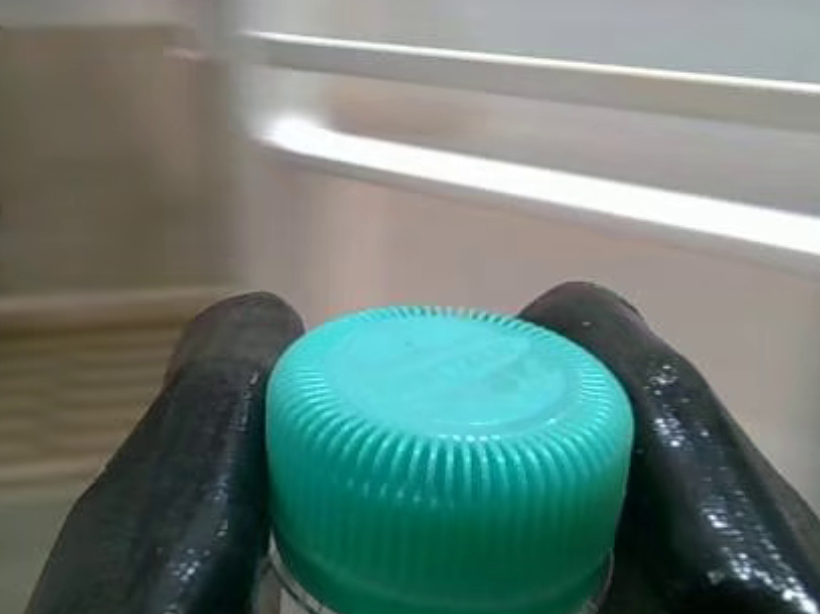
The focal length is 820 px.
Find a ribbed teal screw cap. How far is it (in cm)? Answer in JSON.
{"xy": [448, 445], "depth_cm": 6.0}
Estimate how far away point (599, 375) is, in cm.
7.0
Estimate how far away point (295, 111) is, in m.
0.37
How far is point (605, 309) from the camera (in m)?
0.09
